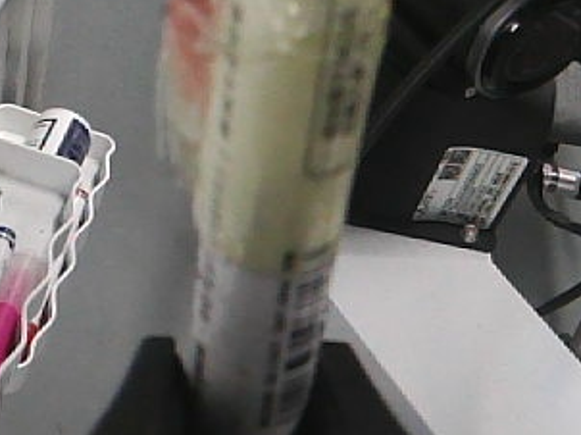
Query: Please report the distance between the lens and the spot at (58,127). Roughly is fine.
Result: about 61 centimeters
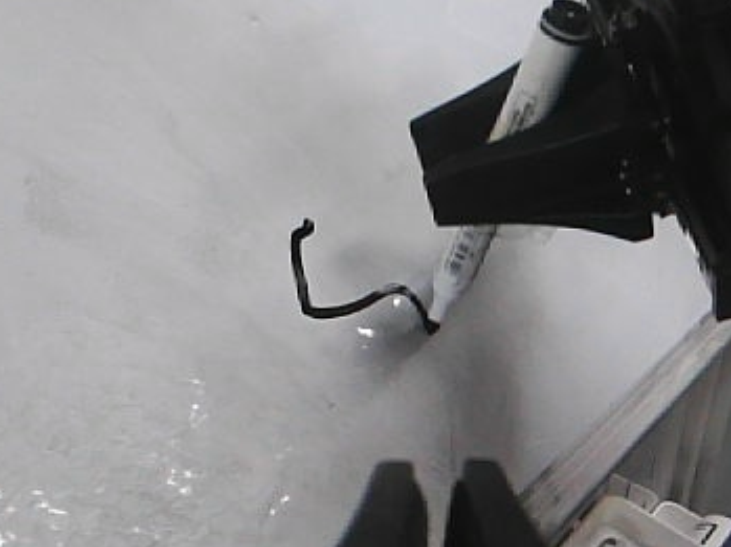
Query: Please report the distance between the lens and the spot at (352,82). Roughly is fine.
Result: about 41 centimeters
